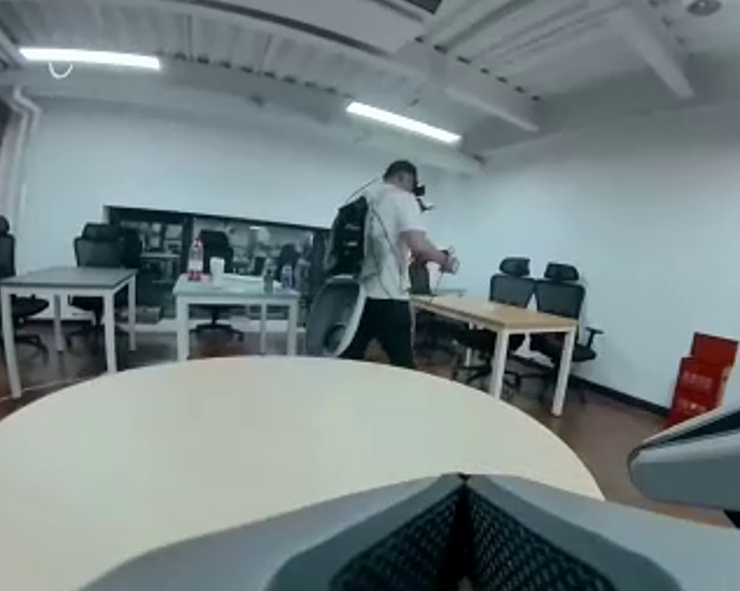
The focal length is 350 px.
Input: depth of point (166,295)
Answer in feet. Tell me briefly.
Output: Approximately 14.3 ft.
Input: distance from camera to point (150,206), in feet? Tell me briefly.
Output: Maybe 13.1 ft.
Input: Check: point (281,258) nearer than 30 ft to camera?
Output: Yes.
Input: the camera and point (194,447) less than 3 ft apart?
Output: Yes.
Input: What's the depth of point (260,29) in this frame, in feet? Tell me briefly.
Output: Somewhere near 7.8 ft.
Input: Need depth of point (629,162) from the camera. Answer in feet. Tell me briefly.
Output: About 8.2 ft from the camera.
